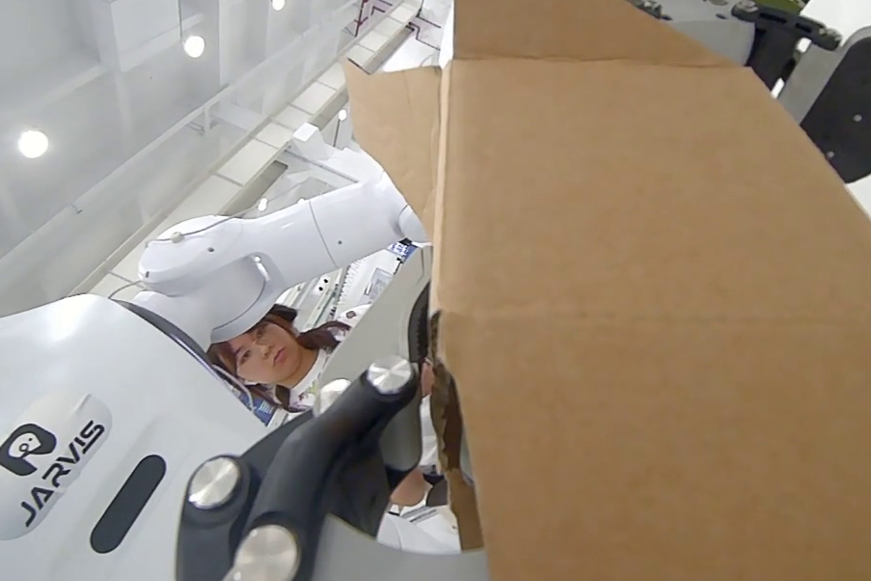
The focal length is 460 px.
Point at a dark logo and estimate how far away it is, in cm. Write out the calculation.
Pixel: (31, 439)
Endpoints: (8, 470), (42, 427)
Size in pixels = √((42 - 8)² + (470 - 427)²) = 55 px
True size ≈ 3.2 cm
Distance = focal length × true size / size in pixels = 460 × 3.2 / 55 = 26.8 cm
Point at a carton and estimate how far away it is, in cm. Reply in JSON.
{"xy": [669, 308], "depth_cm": 7.0}
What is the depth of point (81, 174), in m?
4.176
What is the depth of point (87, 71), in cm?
390.4
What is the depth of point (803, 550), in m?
0.053
